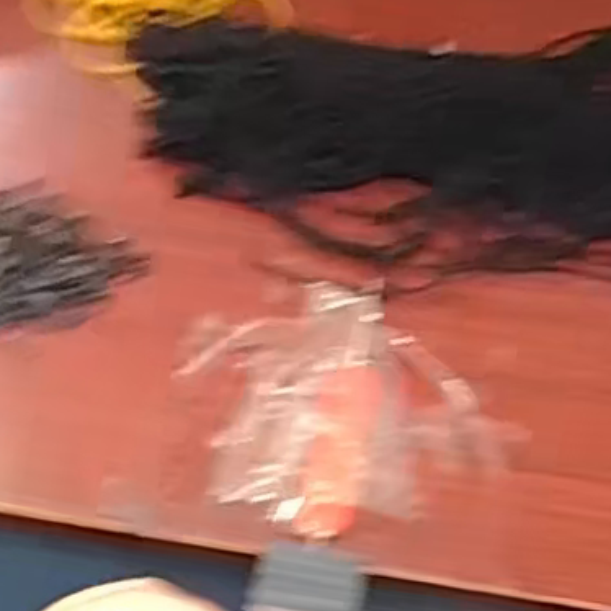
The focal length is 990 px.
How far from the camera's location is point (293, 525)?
12.84 inches

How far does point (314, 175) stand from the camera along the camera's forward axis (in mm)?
419

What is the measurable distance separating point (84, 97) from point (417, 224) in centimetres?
16.0

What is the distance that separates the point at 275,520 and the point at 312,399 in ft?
0.16

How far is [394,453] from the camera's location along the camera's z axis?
344 millimetres

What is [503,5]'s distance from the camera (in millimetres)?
512

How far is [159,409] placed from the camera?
35.2cm

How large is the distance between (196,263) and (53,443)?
9.5 cm

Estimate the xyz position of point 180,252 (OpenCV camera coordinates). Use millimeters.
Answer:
(-50, -21, 396)

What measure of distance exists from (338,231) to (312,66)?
0.230 ft

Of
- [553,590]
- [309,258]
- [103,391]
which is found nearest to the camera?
[553,590]

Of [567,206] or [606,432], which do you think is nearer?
[606,432]

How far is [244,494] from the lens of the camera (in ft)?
1.09

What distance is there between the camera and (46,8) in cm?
48.1

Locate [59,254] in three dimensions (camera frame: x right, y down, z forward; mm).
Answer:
(-98, -21, 390)

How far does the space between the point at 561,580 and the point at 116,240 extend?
209mm

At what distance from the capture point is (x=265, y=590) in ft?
0.98

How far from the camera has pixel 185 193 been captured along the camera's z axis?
1.365ft

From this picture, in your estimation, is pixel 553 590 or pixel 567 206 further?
pixel 567 206

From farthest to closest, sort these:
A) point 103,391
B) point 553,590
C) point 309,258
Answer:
point 309,258
point 103,391
point 553,590

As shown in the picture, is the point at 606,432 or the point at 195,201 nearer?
the point at 606,432

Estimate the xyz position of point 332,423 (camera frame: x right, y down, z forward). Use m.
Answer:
(0.009, 0.042, 0.350)

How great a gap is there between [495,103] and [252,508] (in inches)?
7.63
